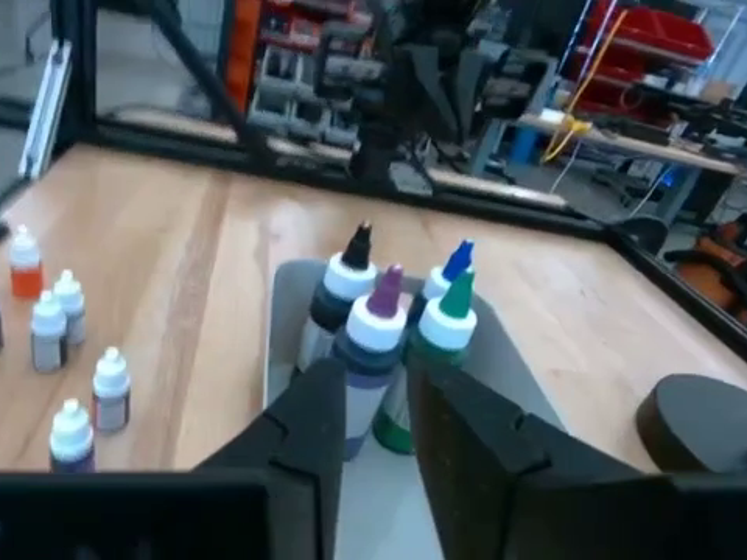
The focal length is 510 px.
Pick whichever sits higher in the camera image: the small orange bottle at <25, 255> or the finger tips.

the small orange bottle at <25, 255>

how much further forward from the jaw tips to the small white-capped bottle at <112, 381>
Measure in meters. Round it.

0.12

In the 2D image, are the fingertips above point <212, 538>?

yes

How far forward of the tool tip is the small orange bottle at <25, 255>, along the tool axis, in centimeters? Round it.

22

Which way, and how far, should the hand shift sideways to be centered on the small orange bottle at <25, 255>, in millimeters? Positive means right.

-208

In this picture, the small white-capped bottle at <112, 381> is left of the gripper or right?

left

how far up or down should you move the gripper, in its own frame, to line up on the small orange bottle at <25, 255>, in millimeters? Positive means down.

43

